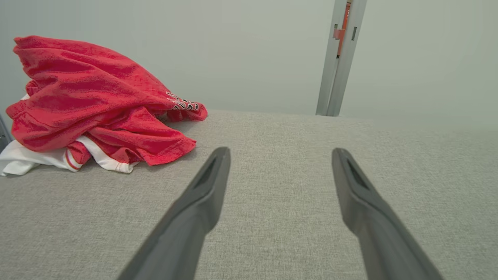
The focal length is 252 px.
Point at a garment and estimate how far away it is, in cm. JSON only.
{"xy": [93, 99], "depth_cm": 26.8}
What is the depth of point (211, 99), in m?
0.746
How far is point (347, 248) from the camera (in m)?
0.224
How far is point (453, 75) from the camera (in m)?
0.745
